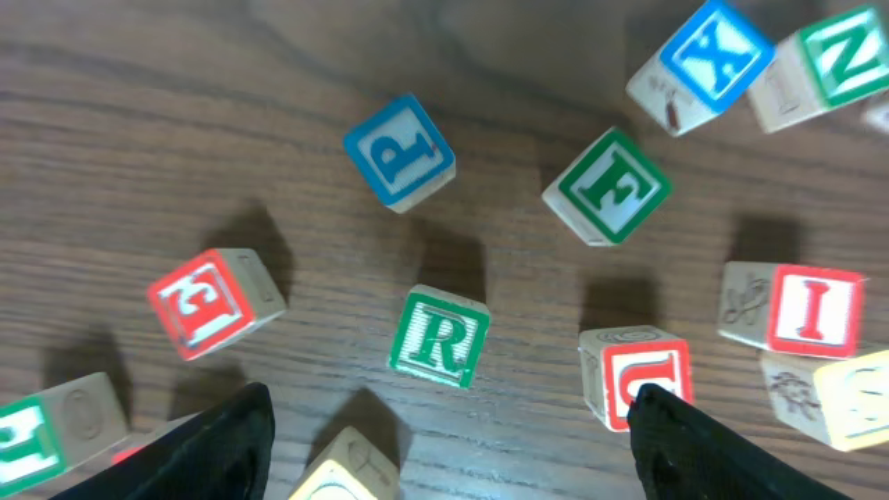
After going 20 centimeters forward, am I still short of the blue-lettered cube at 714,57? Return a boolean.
False

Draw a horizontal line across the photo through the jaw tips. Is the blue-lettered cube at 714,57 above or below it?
In the photo, the blue-lettered cube at 714,57 is above the jaw tips.

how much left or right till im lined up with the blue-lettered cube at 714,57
It's 0.092 meters right.

